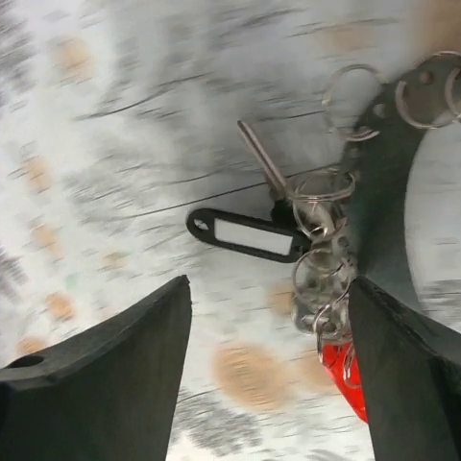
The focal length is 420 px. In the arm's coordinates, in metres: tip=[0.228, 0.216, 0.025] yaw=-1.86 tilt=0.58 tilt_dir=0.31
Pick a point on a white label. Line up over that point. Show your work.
White label: at (238, 234)
Where the gripper would land: (284, 266)
Offset right in the image ≈ -0.018 m
Offset up in the image ≈ 0.014 m
Image right, in the arm's axes = (cos(yaw), sin(yaw)) = (cos(-1.86), sin(-1.86)) = (-0.285, -0.958)
Image up, in the arm's axes = (-sin(yaw), cos(yaw)) = (0.958, -0.285)
Move = offset right · image right + offset up · image up = -0.018 · (-0.285, -0.958) + 0.014 · (0.958, -0.285) = (0.019, 0.013) m
Goal = tip + move = (0.228, 0.216) + (0.019, 0.013) = (0.247, 0.229) m
Length of the move = √(0.019² + 0.013²) = 0.023 m
Lined up already (within 0.02 m)? 0.023 ≥ 0.02, so no
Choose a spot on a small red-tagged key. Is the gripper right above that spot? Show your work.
Small red-tagged key: at (334, 352)
Where the gripper would land: (284, 266)
Offset right in the image ≈ 0.021 m
Offset up in the image ≈ -0.039 m
Image right, in the arm's axes = (cos(yaw), sin(yaw)) = (cos(-1.86), sin(-1.86)) = (-0.285, -0.958)
Image up, in the arm's axes = (-sin(yaw), cos(yaw)) = (0.958, -0.285)
Move = offset right · image right + offset up · image up = 0.021 · (-0.285, -0.958) + (-0.039) · (0.958, -0.285) = (-0.043, -0.009) m
Goal = tip + move = (0.228, 0.216) + (-0.043, -0.009) = (0.185, 0.207) m
Length of the move = √((-0.043)² + (-0.009)²) = 0.044 m
Lined up (within 0.02 m)? 0.044 ≥ 0.02, so no
